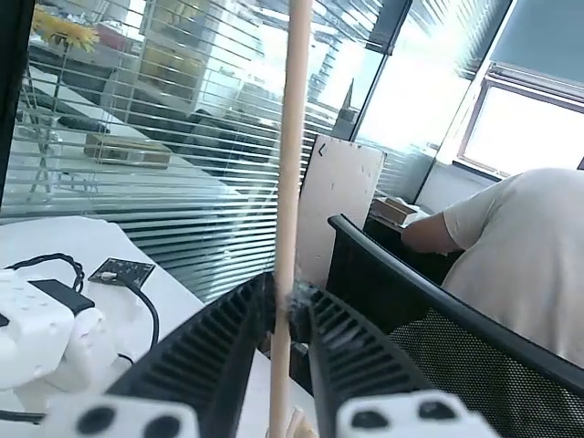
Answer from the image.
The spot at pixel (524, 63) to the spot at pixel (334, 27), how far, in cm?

About 108.7 cm

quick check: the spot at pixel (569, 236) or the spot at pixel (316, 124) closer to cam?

The spot at pixel (569, 236)

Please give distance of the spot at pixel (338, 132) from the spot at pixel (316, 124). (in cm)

About 11.9 cm

